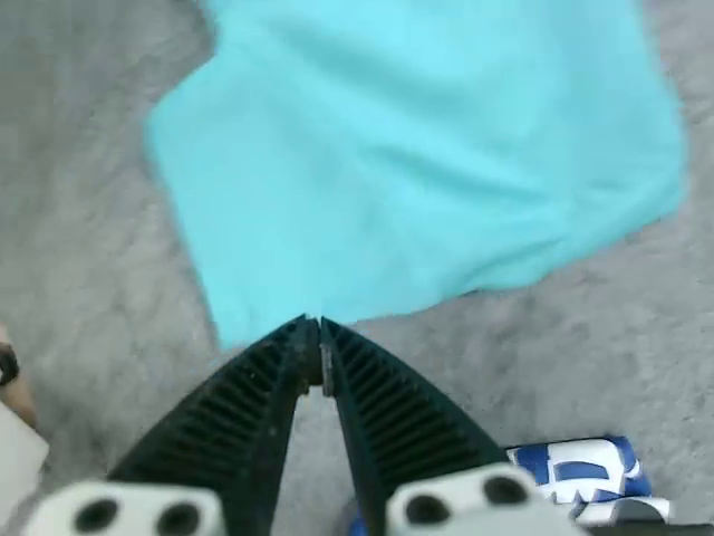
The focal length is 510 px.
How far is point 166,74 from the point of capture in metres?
0.195

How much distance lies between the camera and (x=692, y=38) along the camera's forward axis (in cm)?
21.3

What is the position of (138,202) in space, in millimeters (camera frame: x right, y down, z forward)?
(-88, -24, 211)

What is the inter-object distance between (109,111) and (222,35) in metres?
0.053

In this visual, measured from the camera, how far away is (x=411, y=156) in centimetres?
21.7

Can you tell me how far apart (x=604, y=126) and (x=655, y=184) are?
0.135ft

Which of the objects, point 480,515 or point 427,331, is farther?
point 427,331

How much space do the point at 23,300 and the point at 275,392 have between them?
0.573 ft

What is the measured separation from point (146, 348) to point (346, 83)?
0.150m

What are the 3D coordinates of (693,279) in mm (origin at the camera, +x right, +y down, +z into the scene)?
(177, 9, 261)

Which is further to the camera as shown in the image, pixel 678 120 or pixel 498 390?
pixel 498 390

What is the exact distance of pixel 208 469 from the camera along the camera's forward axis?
8.4cm

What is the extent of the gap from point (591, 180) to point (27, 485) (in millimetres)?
294

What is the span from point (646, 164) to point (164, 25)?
21.3cm

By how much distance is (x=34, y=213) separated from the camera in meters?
0.208

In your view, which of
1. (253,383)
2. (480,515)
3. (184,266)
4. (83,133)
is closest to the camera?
(480,515)

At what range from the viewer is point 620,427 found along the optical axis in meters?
0.294

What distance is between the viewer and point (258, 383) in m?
0.106

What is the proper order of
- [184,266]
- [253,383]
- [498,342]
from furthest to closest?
[498,342] > [184,266] > [253,383]

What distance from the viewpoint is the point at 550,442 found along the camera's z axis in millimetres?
285

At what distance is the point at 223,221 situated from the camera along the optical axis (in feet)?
0.718

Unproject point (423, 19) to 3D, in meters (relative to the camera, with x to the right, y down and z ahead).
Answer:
(0.029, -0.094, 0.198)

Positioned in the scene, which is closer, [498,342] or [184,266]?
[184,266]
